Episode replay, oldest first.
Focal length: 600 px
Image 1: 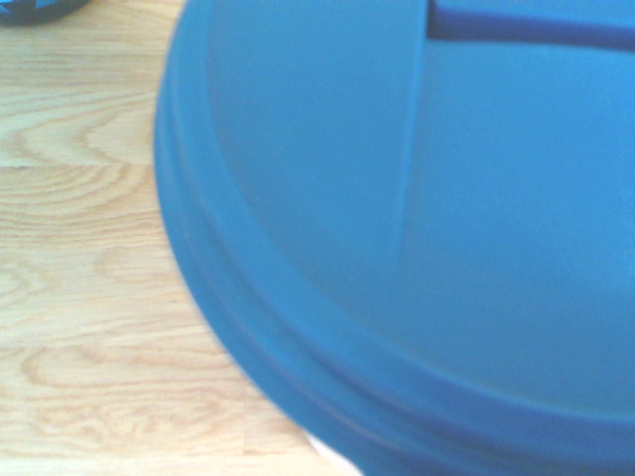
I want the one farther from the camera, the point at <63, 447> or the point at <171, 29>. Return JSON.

{"result": "point at <171, 29>"}

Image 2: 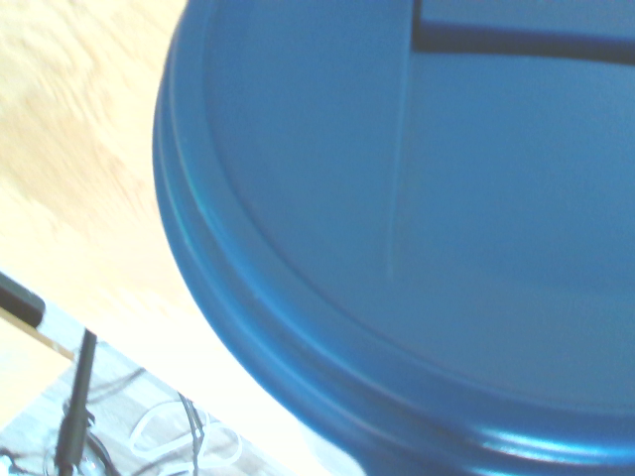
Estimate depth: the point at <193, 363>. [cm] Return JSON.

{"result_cm": 44.4}

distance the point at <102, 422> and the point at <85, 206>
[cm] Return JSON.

{"result_cm": 121.2}

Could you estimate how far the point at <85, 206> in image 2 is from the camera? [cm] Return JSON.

{"result_cm": 36.7}

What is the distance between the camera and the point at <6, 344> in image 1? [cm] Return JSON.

{"result_cm": 29.0}

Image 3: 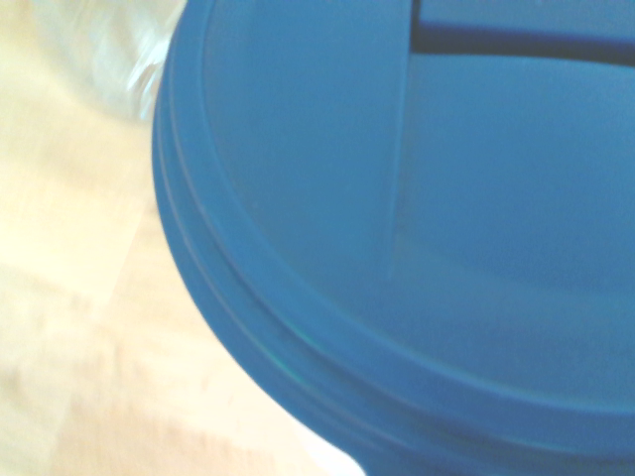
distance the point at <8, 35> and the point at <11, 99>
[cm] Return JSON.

{"result_cm": 3.6}

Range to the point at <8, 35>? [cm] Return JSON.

{"result_cm": 33.8}

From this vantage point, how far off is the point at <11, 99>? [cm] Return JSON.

{"result_cm": 33.6}

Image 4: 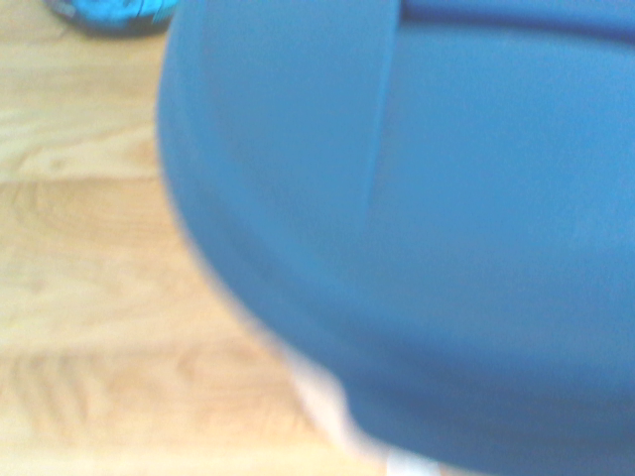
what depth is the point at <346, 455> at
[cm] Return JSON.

{"result_cm": 27.3}

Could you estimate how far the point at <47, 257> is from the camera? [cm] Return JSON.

{"result_cm": 31.8}

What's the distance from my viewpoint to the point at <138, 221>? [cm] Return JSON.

{"result_cm": 32.5}

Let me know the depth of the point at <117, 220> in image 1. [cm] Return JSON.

{"result_cm": 31.8}

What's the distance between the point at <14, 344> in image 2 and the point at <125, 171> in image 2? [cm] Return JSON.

{"result_cm": 28.6}

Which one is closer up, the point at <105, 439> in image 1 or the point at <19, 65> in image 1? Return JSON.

{"result": "point at <105, 439> in image 1"}

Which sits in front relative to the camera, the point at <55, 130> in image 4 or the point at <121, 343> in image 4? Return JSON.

{"result": "point at <121, 343> in image 4"}

